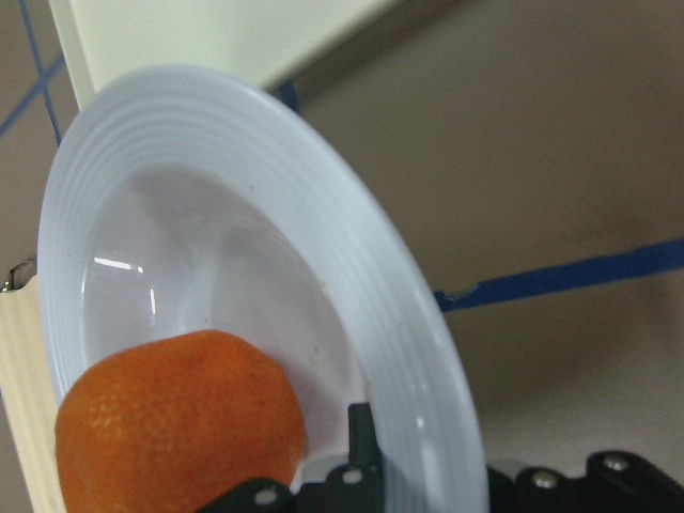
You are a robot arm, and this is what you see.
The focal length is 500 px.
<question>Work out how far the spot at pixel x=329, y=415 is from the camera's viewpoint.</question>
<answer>17.1 cm.</answer>
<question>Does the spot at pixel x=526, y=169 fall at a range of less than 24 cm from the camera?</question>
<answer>Yes.</answer>
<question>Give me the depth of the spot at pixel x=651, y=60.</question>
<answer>16.1 cm.</answer>
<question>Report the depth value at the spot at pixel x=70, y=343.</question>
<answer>21.9 cm.</answer>
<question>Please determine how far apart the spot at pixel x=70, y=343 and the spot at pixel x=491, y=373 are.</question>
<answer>18.3 cm.</answer>
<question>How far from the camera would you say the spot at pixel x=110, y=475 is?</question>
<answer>14.1 cm.</answer>
